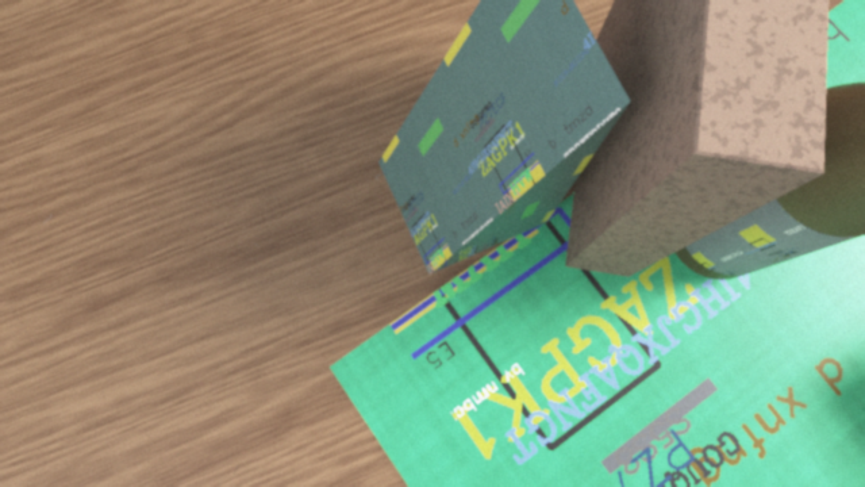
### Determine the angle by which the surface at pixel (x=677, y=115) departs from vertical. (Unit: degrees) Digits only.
0

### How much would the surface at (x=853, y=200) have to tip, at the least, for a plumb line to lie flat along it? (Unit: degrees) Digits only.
23

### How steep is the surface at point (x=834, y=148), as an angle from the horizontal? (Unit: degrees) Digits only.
67

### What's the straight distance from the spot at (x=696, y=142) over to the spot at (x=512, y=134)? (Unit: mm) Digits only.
88

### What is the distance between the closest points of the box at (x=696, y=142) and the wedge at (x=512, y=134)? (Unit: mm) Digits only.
13

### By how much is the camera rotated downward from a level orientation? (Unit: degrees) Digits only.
78

